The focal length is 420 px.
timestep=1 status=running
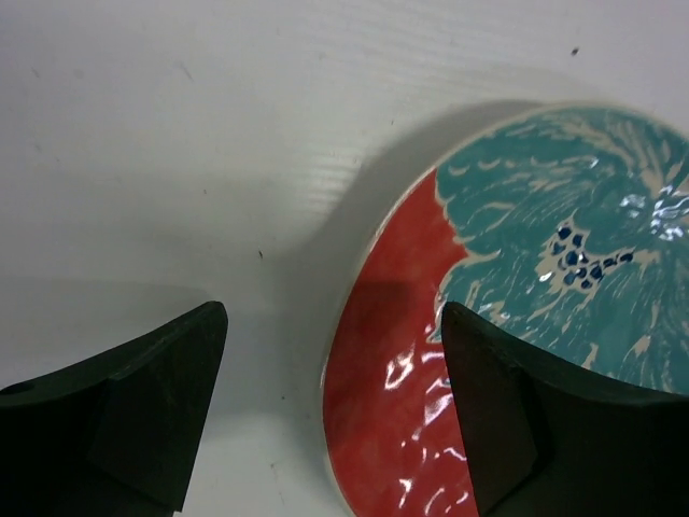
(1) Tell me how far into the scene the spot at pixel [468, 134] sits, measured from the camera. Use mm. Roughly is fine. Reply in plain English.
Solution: About 170 mm.
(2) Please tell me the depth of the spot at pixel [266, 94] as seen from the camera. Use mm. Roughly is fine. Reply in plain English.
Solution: Around 146 mm.
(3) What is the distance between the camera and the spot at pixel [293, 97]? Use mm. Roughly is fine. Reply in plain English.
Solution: Roughly 148 mm from the viewpoint.
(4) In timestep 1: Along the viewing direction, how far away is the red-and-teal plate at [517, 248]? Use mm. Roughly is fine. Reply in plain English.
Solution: I'd estimate 182 mm.
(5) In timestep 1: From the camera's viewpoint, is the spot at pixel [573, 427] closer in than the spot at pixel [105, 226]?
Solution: yes
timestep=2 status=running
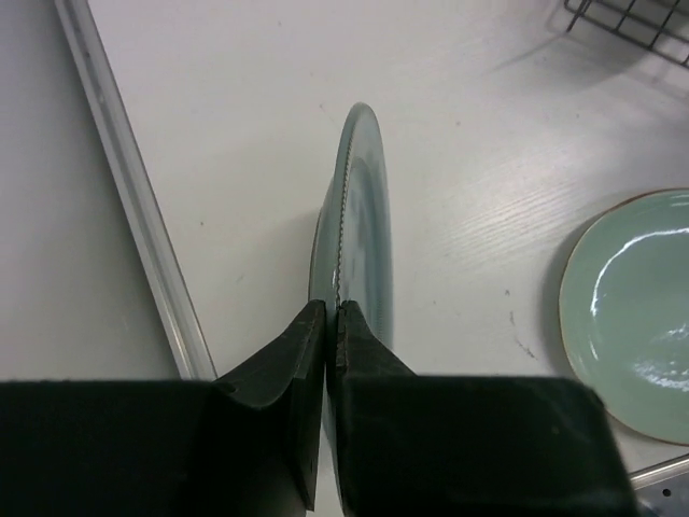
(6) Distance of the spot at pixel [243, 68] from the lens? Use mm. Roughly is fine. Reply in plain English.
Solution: It's 396 mm away.
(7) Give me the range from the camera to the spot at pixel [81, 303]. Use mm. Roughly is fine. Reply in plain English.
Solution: 404 mm.
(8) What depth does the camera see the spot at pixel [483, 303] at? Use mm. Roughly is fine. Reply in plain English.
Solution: It's about 356 mm away.
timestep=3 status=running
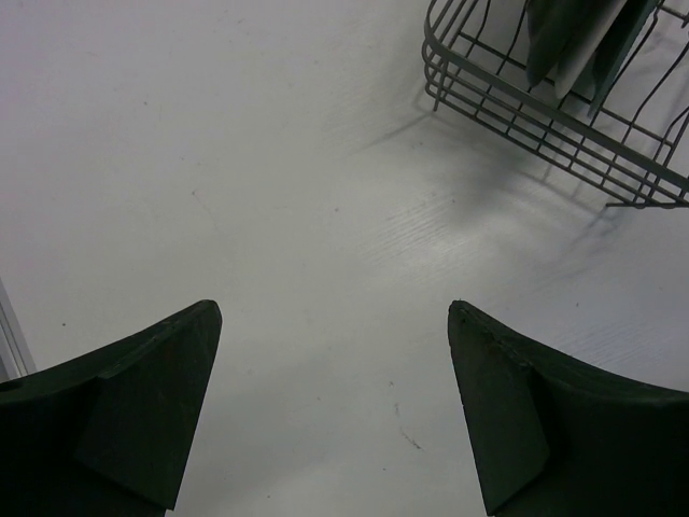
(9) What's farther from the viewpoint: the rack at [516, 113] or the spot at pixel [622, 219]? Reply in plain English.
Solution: The spot at pixel [622, 219] is the farther one.
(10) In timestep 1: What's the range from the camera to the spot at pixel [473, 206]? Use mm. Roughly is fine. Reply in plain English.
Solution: It's roughly 169 mm from the lens.
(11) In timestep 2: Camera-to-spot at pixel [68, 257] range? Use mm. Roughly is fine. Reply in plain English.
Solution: 408 mm from the camera.
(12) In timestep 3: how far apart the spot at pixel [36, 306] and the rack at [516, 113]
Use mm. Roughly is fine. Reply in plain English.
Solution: That's roughly 413 mm.
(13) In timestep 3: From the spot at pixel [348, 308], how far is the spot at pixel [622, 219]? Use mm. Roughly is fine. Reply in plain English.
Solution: About 249 mm.
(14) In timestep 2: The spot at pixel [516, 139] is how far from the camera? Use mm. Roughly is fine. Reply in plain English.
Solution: Close to 360 mm.
